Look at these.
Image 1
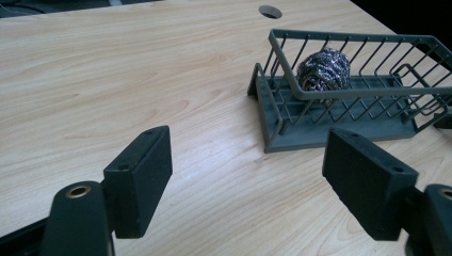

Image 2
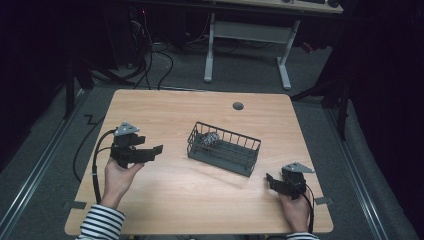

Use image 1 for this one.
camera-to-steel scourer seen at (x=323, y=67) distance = 233mm
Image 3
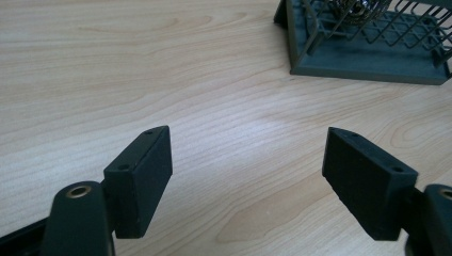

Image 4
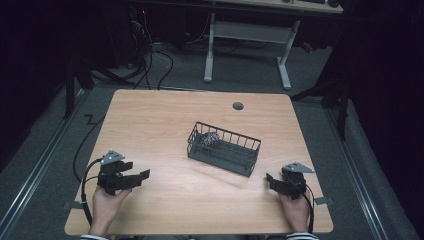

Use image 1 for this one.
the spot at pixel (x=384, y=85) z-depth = 328mm
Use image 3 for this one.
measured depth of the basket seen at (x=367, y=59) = 276mm
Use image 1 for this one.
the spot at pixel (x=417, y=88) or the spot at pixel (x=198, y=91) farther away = The spot at pixel (x=198, y=91)
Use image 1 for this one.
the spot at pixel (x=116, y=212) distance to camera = 69mm
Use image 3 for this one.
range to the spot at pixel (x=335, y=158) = 92mm
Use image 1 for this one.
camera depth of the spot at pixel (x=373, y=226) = 72mm
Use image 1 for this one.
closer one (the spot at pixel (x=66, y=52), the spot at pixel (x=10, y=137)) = The spot at pixel (x=10, y=137)
